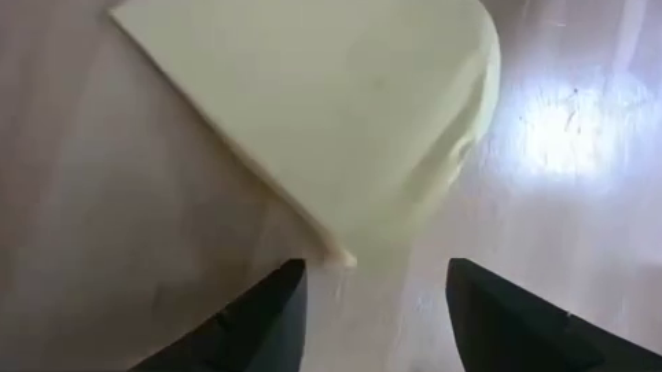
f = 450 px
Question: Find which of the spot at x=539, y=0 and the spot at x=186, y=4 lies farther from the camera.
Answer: The spot at x=539, y=0

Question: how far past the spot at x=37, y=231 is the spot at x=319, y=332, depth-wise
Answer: 0.028 m

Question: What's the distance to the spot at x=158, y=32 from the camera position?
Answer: 0.095 m

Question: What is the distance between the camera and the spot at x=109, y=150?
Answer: 0.090 m

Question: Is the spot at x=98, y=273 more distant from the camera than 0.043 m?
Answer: Yes

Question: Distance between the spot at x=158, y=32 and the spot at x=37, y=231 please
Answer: 0.046 m

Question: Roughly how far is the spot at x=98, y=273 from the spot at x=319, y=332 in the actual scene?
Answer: 0.053 m

